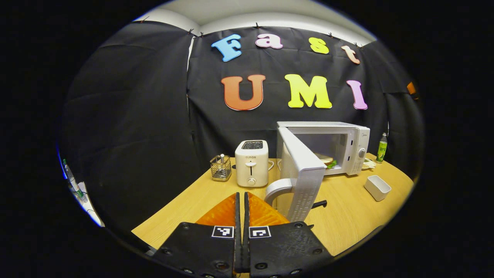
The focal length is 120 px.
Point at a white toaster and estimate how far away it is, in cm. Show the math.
Pixel: (251, 151)
Endpoints: (235, 163), (268, 163)
Size in the image = 268 − 235 = 33 px
Real size ≈ 11.4 cm
Depth = focal length × real size / size in the image = 120 × 11.4 / 33 = 41.5 cm
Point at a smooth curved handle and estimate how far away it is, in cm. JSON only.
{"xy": [280, 187], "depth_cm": 13.5}
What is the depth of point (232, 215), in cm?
9.2
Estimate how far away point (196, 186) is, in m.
0.431
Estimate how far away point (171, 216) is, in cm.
24.6
